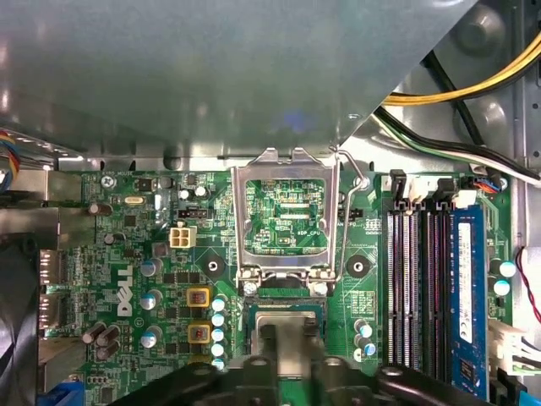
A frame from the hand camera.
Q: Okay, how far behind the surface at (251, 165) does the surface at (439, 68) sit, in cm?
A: 3.3 centimetres
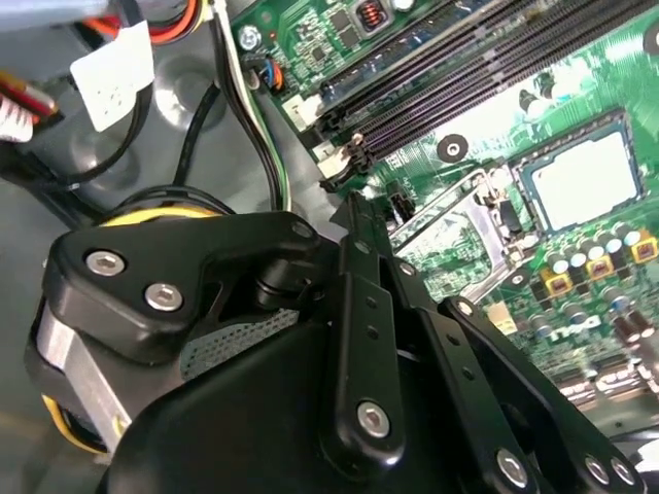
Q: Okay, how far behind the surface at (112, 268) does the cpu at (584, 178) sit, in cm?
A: 8.5 centimetres
